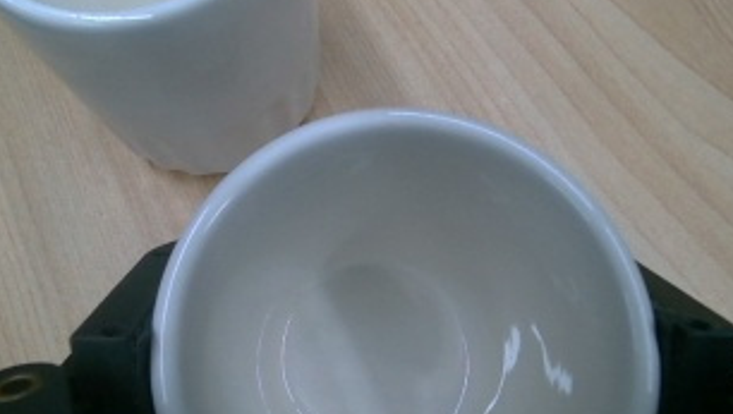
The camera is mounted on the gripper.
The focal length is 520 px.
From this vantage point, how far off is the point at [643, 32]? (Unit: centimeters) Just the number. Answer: 16
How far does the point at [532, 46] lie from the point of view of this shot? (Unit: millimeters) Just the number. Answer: 161
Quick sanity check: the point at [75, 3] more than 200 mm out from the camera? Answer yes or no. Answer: No
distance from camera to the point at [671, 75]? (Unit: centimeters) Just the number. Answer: 16
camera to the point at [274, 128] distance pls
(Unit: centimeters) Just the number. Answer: 13
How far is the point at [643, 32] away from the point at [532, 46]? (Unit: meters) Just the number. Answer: 0.03
